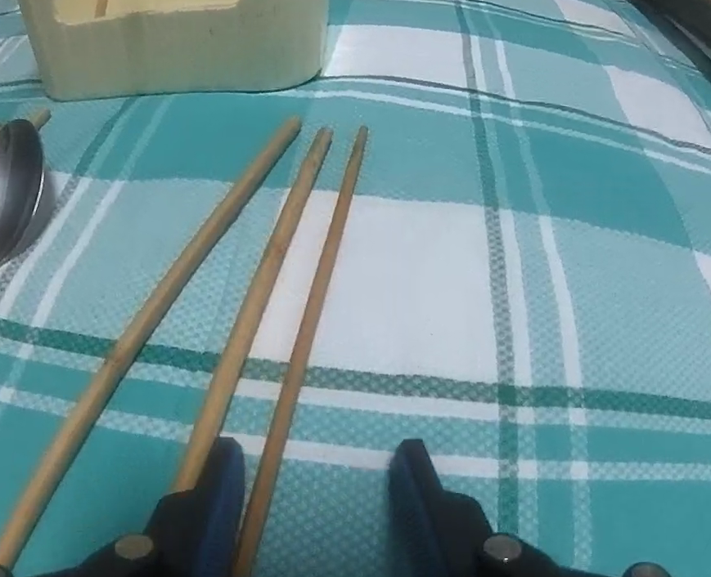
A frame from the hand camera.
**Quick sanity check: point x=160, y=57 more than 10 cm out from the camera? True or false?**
True.

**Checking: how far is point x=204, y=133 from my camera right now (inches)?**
8.2 in.

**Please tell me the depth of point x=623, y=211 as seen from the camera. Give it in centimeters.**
19.8 cm.

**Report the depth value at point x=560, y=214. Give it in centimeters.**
19.2 cm.

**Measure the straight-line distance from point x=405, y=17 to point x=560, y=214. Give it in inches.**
8.1 in.

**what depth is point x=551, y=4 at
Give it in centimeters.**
38.3 cm.

